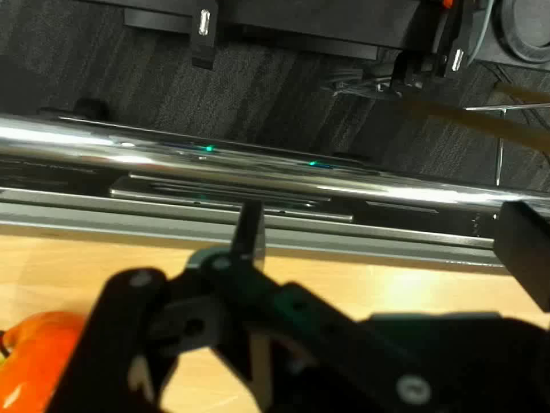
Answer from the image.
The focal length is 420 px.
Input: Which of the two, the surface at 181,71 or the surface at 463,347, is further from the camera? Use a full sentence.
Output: For the surface at 181,71 versus the surface at 463,347, the deeper object is the surface at 181,71.
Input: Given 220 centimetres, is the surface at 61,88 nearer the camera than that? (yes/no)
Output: yes
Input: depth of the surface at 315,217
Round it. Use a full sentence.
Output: The distance from the camera to the surface at 315,217 is 31 centimetres.
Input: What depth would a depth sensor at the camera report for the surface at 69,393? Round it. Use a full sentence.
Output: Measured from the camera, the surface at 69,393 is 8 centimetres away.
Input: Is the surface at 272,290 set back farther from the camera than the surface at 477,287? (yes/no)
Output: no
